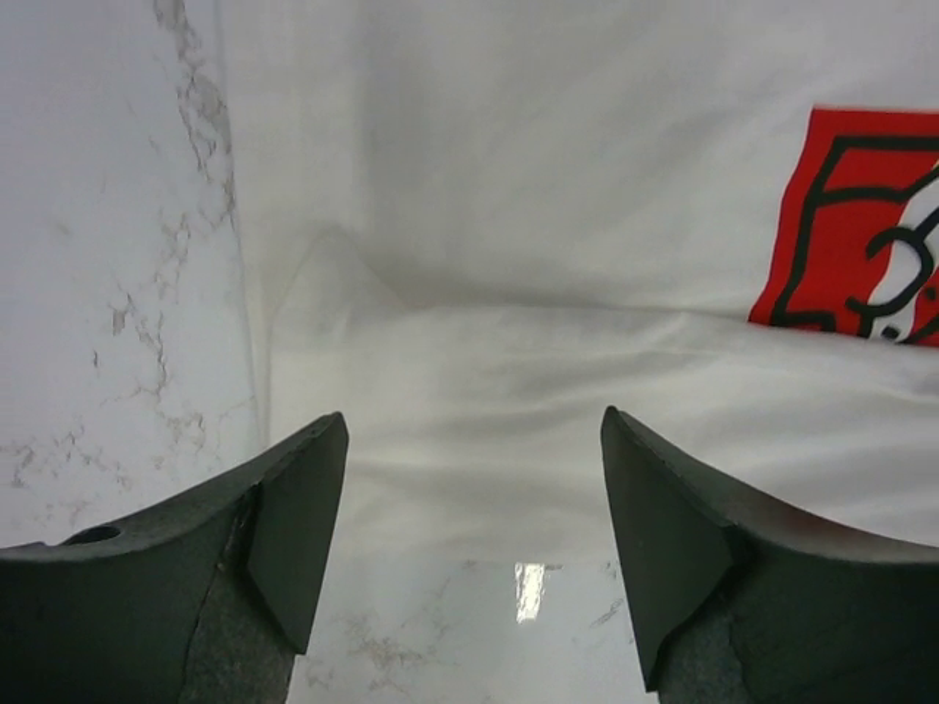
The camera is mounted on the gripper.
**On which side should I place a label so it stays clear of the marble at (128, 399), right or left? Format: JSON**
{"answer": "right"}

**If this image were rotated 180 degrees, which side of the marble at (128, 399) would the gripper be on, left or right? Format: JSON**
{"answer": "left"}

